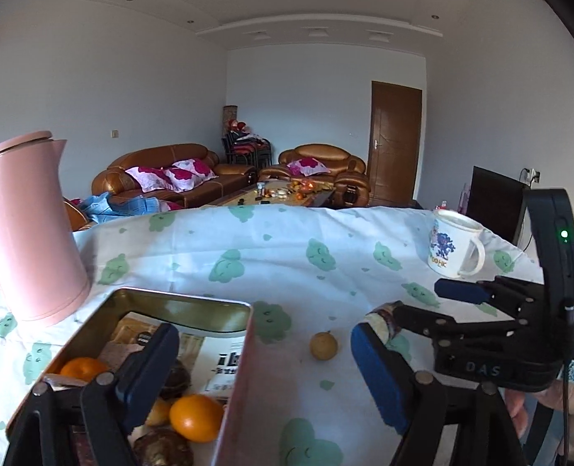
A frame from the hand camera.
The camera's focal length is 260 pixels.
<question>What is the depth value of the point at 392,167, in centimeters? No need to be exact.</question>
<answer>397 cm.</answer>
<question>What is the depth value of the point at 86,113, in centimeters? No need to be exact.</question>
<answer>175 cm.</answer>
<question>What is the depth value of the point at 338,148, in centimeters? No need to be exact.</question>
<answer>378 cm.</answer>
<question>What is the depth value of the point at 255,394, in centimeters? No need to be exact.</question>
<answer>17 cm.</answer>
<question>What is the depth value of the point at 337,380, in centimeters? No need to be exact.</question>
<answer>19 cm.</answer>
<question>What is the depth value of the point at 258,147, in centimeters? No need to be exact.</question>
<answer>397 cm.</answer>
